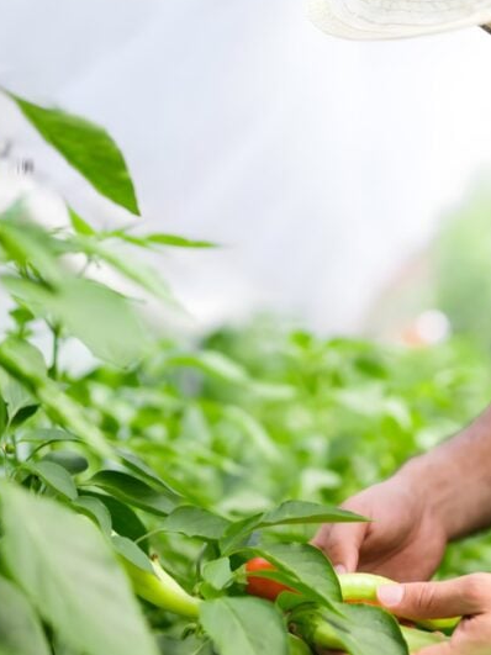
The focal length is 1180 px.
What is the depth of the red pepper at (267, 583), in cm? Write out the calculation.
Endpoints: (247, 560), (275, 600)
True size ≈ 3.2 cm
Apparent size = √((275 − 247)² + (600 − 560)²) = 49 px
Depth = focal length × true size ÷ apparent size = 1180 × 3.2 ÷ 49 = 77.1 cm
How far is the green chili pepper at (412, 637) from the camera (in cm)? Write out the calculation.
Endpoints: (292, 619), (441, 641)
True size ≈ 9.3 cm
Apparent size = √((441 − 292)² + (641 − 619)²) = 151 px
Depth = focal length × true size ÷ apparent size = 1180 × 9.3 ÷ 151 = 72.7 cm
